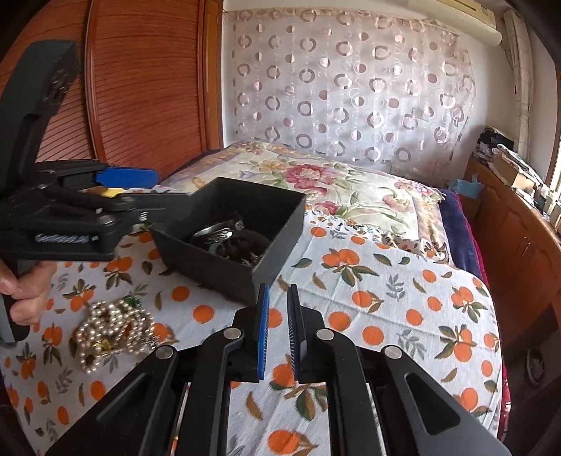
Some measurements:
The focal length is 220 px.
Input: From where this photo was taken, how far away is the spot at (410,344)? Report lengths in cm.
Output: 15.6 cm.
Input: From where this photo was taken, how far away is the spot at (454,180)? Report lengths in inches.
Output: 60.3 in or so.
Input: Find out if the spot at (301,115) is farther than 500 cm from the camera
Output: no
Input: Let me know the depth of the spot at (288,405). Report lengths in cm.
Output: About 12.1 cm from the camera.
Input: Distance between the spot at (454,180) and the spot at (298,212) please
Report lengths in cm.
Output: Approximately 211.6 cm.
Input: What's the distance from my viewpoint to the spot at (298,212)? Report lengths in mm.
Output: Its depth is about 227 mm.
